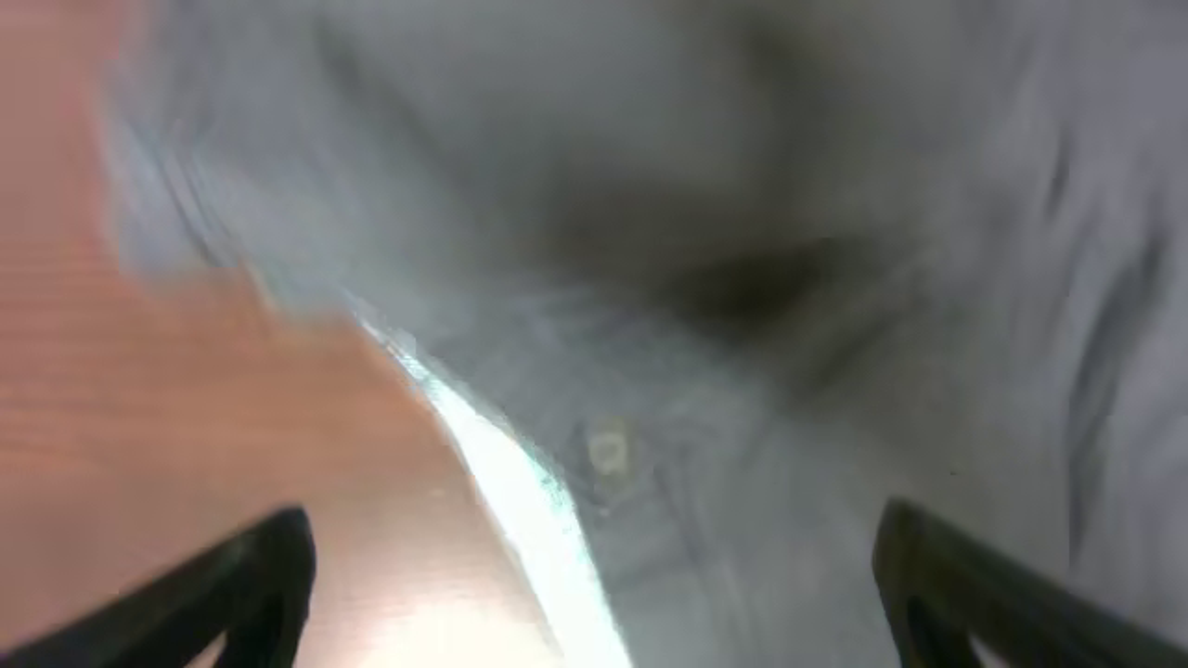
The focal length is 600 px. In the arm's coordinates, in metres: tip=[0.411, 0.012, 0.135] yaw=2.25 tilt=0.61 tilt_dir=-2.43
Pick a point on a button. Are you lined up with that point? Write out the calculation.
Button: pixel (607, 451)
Where the gripper would land, going straight down: (597, 488)
Offset right in the image ≈ 0.003 m
Offset up in the image ≈ 0.014 m
Image right, in the arm's axes = (cos(yaw), sin(yaw)) = (cos(2.25), sin(2.25)) = (-0.628, 0.778)
Image up, in the arm's axes = (-sin(yaw), cos(yaw)) = (-0.778, -0.628)
Move = offset right × image right + offset up × image up = 0.003 × (-0.628, 0.778) + 0.014 × (-0.778, -0.628) = (-0.013, -0.006) m
Target = tip + move = (0.411, 0.012) + (-0.013, -0.006) = (0.398, 0.006) m
Distance to move = √((-0.013)² + (-0.006)²) = 0.014 m
Lined up (within 0.02 m)? 0.014 < 0.02, so yes
